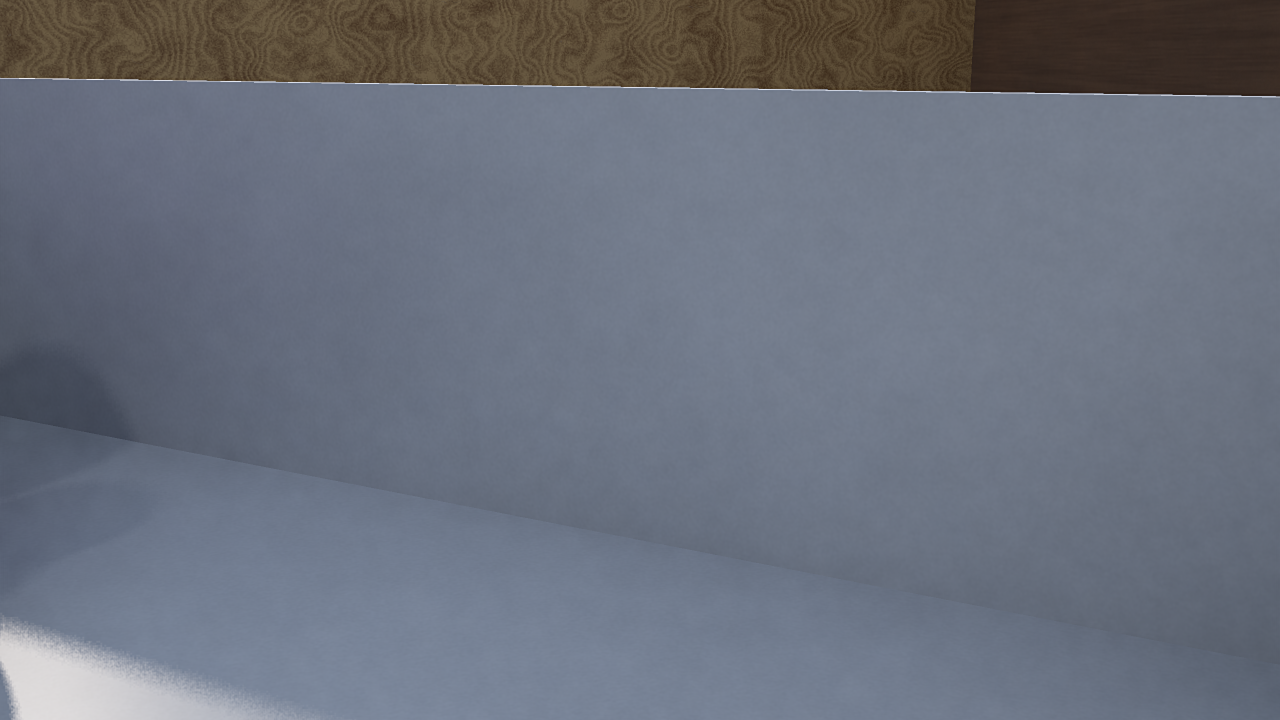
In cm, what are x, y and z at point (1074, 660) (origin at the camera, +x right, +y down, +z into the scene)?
(5.7, 3.9, 17.4)

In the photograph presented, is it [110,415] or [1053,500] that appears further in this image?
[110,415]

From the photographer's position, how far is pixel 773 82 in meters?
1.321

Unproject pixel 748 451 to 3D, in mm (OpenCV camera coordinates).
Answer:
(17, 14, 204)

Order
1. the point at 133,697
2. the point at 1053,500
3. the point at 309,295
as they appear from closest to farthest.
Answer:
the point at 133,697 < the point at 1053,500 < the point at 309,295

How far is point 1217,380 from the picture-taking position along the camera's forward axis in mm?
170

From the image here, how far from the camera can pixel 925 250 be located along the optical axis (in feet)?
0.608

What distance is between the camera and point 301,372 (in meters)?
0.246

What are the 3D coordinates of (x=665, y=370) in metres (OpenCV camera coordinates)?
(0.004, 0.002, 0.209)

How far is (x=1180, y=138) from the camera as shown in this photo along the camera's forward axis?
6.57 inches

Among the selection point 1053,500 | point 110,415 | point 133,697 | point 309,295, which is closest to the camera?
point 133,697

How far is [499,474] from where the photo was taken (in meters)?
0.228

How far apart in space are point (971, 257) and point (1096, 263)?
0.054 feet

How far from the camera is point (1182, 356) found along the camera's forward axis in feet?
0.563

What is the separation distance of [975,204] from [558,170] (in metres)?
0.066

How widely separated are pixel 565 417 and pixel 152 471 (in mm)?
87

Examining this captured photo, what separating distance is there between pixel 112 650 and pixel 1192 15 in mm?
1066

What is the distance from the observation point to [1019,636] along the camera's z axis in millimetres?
181

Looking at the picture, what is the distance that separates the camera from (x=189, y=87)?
24.6 cm

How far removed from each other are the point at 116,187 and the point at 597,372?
0.365ft

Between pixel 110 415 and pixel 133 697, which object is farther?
pixel 110 415

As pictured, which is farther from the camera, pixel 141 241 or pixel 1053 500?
pixel 141 241

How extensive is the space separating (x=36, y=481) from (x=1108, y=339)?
0.188 metres
